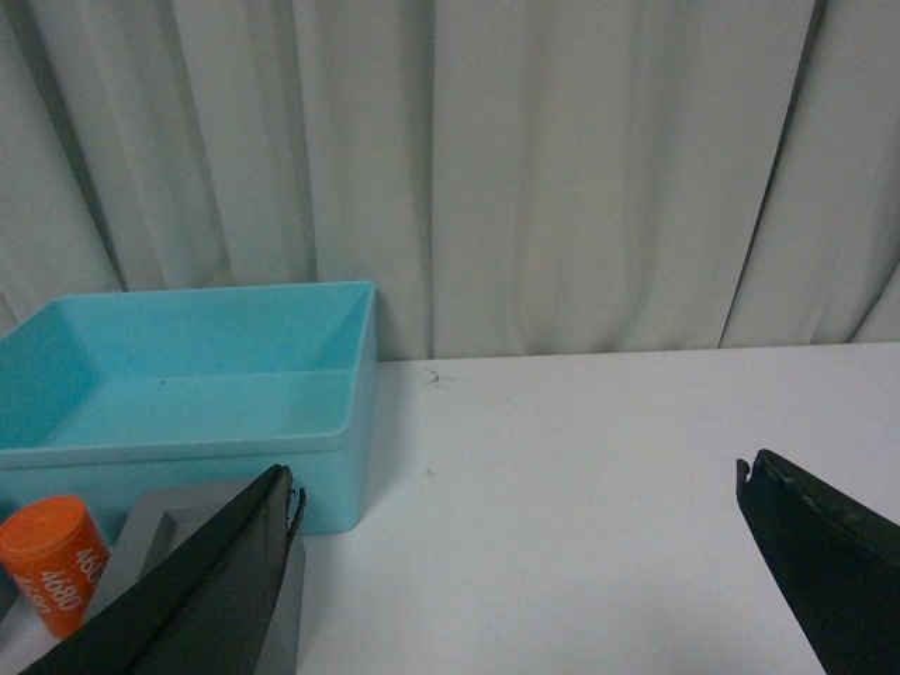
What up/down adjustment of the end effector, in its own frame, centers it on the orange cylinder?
down: 19.1cm

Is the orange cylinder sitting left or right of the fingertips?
left

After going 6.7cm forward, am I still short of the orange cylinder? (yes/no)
yes

